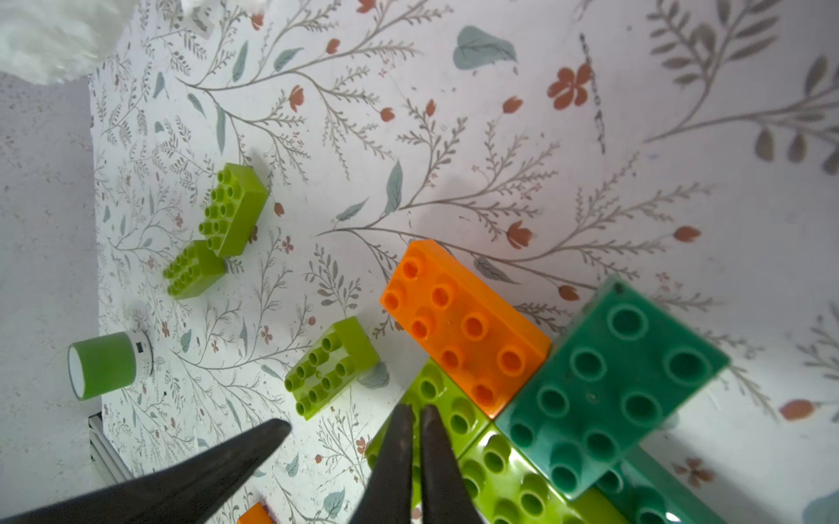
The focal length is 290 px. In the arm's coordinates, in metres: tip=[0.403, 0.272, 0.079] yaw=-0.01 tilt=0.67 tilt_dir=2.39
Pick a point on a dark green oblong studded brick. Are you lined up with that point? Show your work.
Dark green oblong studded brick: at (612, 386)
Going straight down, the gripper lands at: (456, 384)
Gap right in the image ≈ 0.053 m
Gap up in the image ≈ 0.016 m
Image right, in the arm's axes = (cos(yaw), sin(yaw)) = (cos(-0.01), sin(-0.01)) = (1.000, -0.010)
Image up, in the arm's axes = (-sin(yaw), cos(yaw)) = (0.010, 1.000)
Move = gap right × image right + gap up × image up = 0.053 × (1.000, -0.010) + 0.016 × (0.010, 1.000) = (0.053, 0.015) m
New position = tip + move = (0.403, 0.272) + (0.053, 0.015) = (0.456, 0.287) m
Distance to move = √(0.053² + 0.015²) = 0.055 m
Lined up (within 0.02 m)? 0.055 ≥ 0.02, so no
